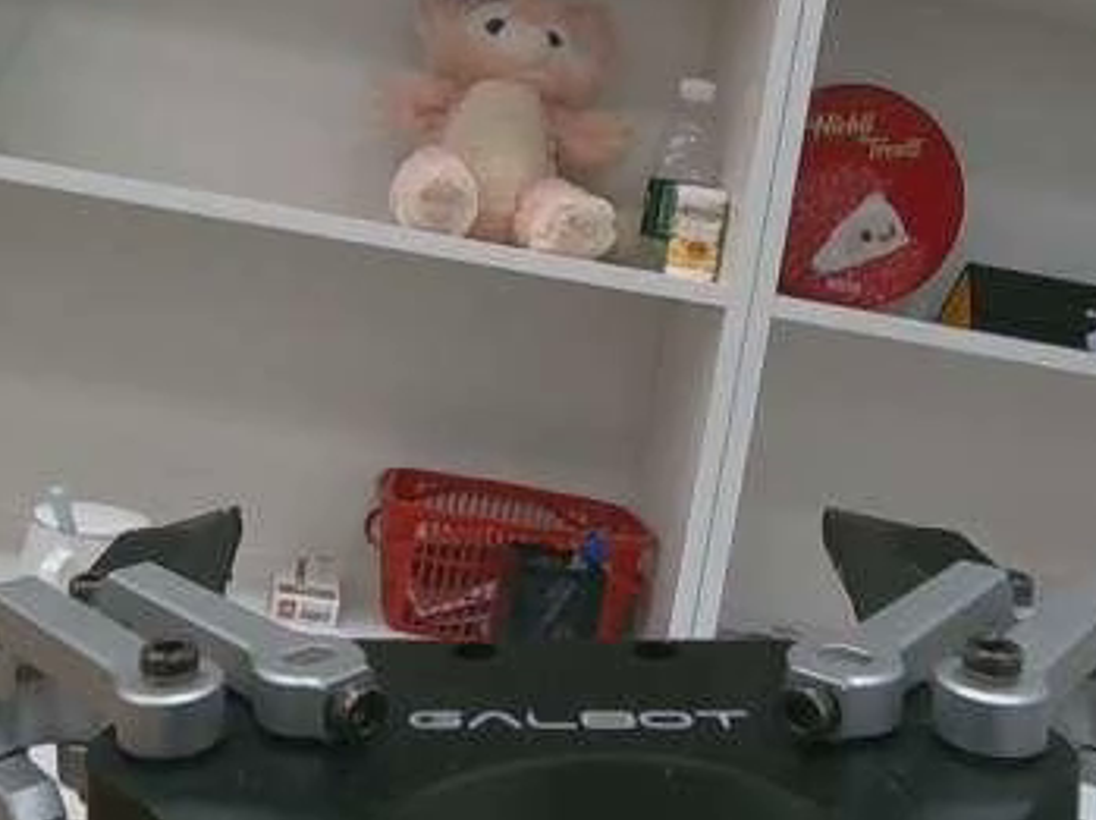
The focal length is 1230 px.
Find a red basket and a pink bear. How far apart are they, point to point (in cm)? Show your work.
Red basket: at (450, 526), depth ≈ 104.5 cm
Pink bear: at (500, 117), depth ≈ 111.3 cm
Difference in the image plane ≈ 35.8 cm
Depth difference = 111.3 - 104.5 = 6.8 cm
Straight-line distance = √(difference in the image plane² + depth difference²) = √(35.8² + 6.8²) = 36.4 cm
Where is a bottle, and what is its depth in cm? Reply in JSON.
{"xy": [683, 196], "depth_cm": 104.9}
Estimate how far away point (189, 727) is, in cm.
11.9
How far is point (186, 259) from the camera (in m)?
1.218
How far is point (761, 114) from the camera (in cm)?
101.0
